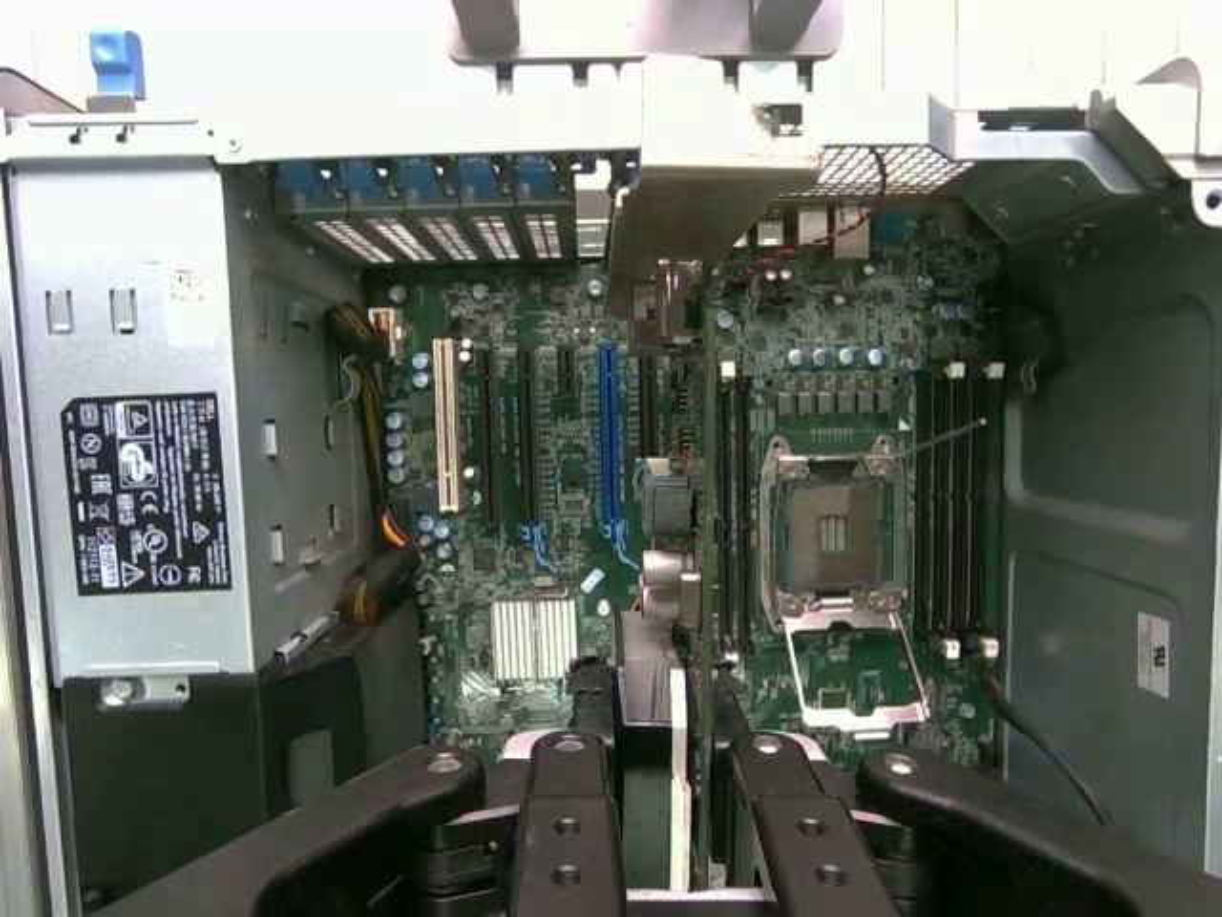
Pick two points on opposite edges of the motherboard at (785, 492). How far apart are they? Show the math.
True span: about 31.0 cm
Edges: (405, 506), (998, 485)
Span in pixels = sqrt((998 - 405)^2 + (506 - 485)^2) = 593 px
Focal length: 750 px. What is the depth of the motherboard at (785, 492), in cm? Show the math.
Distance from the camera = focal length * true span / span in pixels = 750 * 31.0 / 593 = 39.2 cm
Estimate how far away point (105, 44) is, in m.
0.23
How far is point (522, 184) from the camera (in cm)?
27.0
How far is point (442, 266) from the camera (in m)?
0.38
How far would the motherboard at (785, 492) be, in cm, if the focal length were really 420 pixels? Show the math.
Distance from the camera = focal length * true span / span in pixels = 420 * 31.0 / 593 = 22.0 cm
